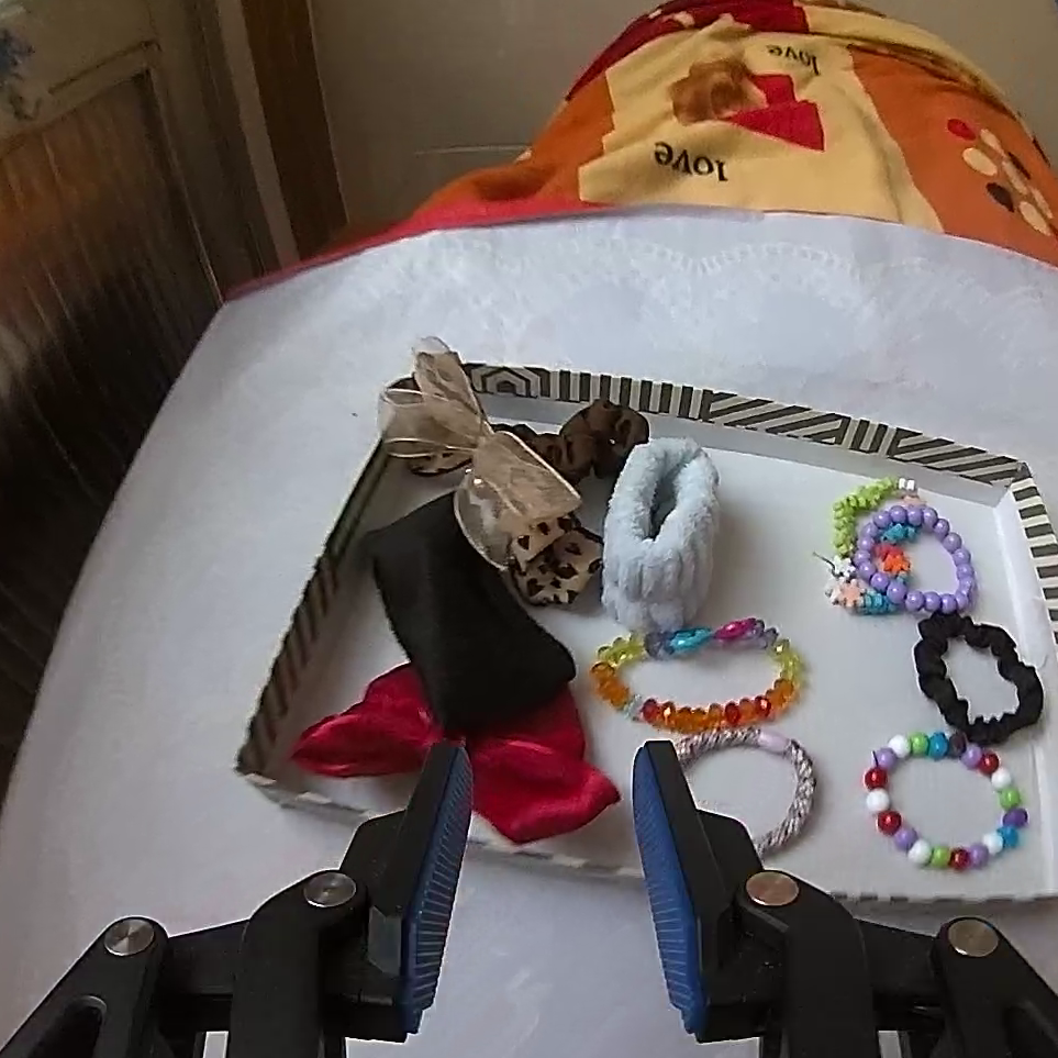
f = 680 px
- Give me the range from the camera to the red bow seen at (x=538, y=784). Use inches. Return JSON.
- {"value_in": 8.4}
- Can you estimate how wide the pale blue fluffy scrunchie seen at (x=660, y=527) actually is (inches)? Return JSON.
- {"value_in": 1.7}
